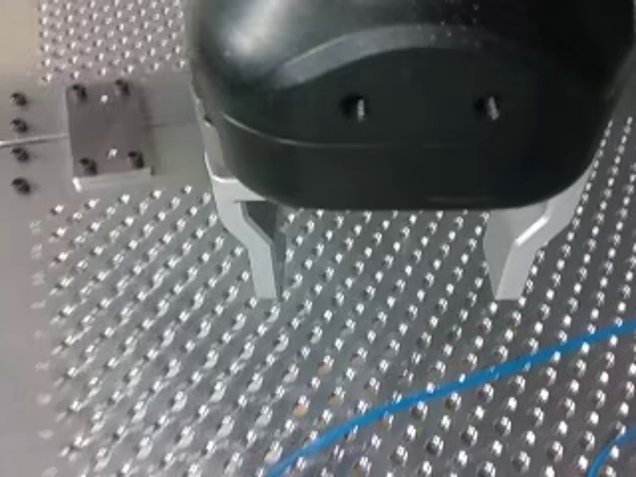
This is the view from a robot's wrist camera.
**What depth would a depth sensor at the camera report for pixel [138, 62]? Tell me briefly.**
Looks like 19.4 in.

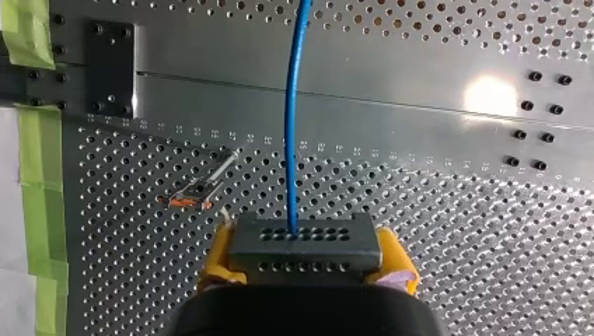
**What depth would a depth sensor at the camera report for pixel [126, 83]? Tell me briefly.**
Looks like 17.9 in.

